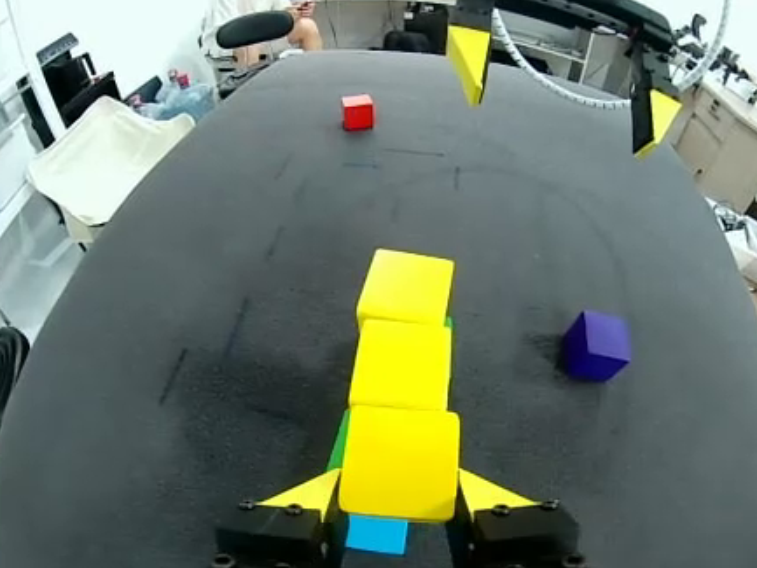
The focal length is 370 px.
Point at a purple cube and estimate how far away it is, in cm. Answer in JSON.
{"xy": [595, 345], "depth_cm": 19.0}
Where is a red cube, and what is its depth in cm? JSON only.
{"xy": [357, 107], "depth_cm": 33.0}
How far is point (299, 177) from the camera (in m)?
0.308
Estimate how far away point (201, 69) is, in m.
1.660
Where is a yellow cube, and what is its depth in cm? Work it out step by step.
Pixel: (401, 453)
Opposite edges: (344, 461), (456, 467)
Apparent size = sqrt((456 - 344)^2 + (467 - 461)^2) = 112 px
Actual size ≈ 3.0 cm
Distance = focal length * actual size / apparent size = 370 * 3.0 / 112 = 9.9 cm
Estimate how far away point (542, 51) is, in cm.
187.2
